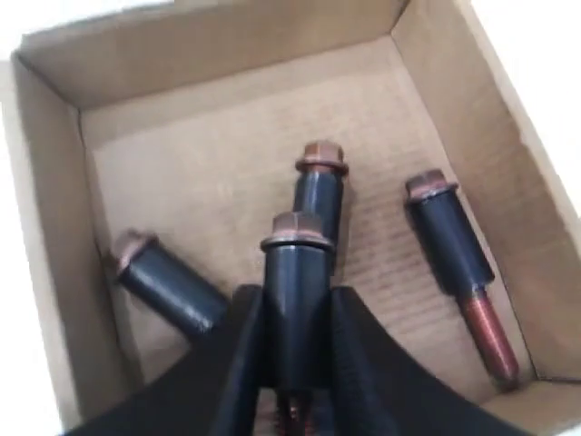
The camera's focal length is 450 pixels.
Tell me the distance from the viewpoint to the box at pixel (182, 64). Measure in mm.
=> 172 millimetres
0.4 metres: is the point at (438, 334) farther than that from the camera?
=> nope
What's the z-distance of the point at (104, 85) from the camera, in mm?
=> 169 millimetres
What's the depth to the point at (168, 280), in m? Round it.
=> 0.15 metres
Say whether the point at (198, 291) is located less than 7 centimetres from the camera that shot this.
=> nope
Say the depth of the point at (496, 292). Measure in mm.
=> 171 millimetres
